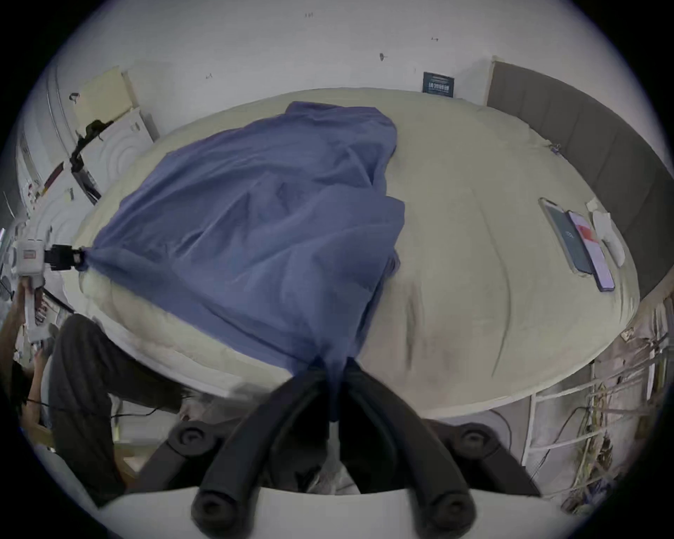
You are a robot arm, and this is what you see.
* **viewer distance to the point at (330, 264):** 0.161 metres.
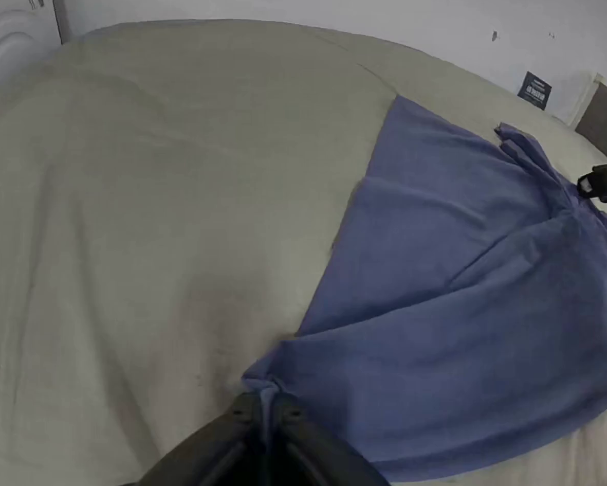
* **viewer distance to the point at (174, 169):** 0.203 metres.
